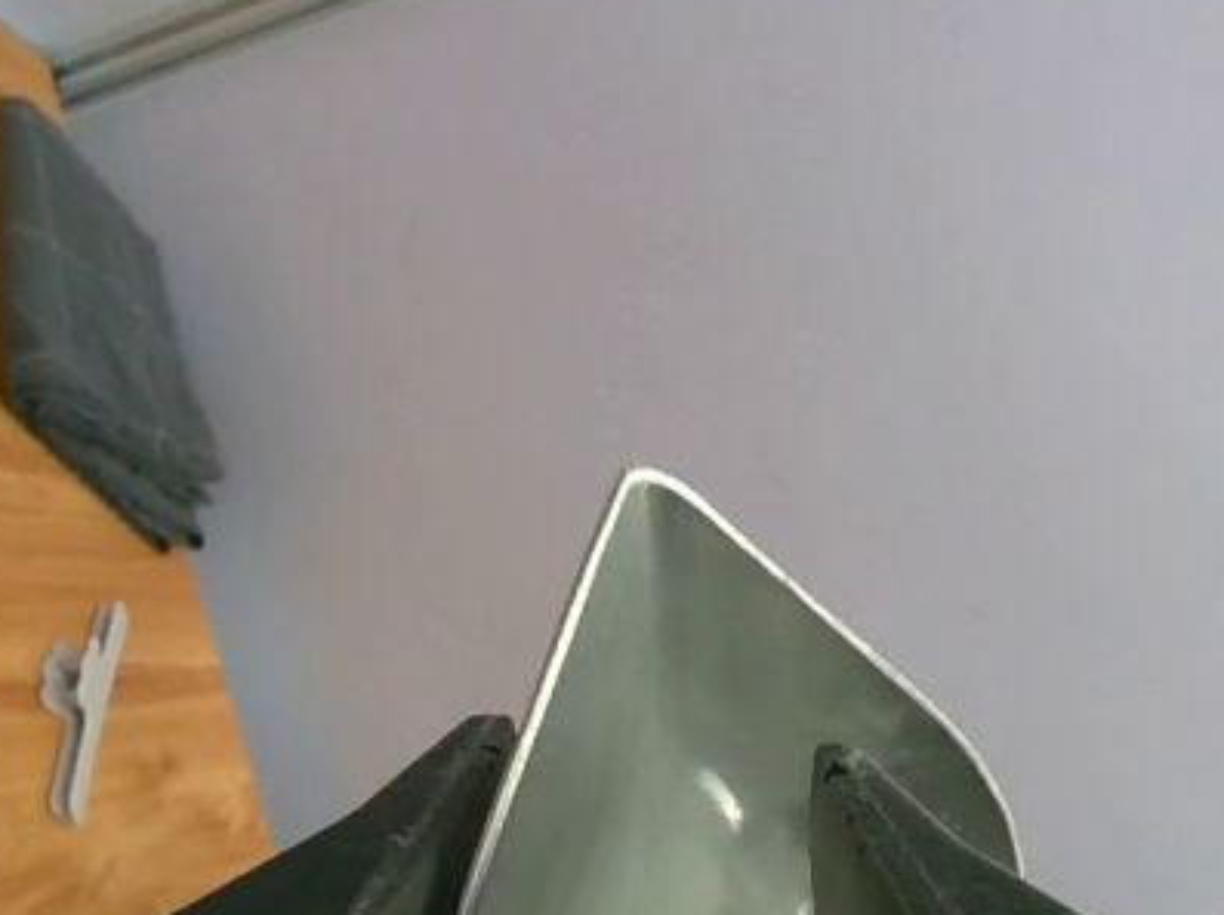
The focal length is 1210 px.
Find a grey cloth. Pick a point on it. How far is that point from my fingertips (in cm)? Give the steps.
Where the fingertips would meet: at (657, 761), depth ~ 14.9 cm
Grey cloth: at (94, 361), depth ~ 72.8 cm
Forward = object depth - fingertip depth = 72.8 - 14.9 = 57.9 cm
Right of the fingertips ~ -34.6 cm
Down from the fingertips ~ -17.1 cm
Total distance = sqrt(forward**2 + right**2 + down**2) = sqrt(57.9**2 + (-34.6)**2 + (-17.1)**2) = 69.6 cm
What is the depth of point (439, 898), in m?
0.105
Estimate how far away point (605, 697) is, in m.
0.151
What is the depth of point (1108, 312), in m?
0.817
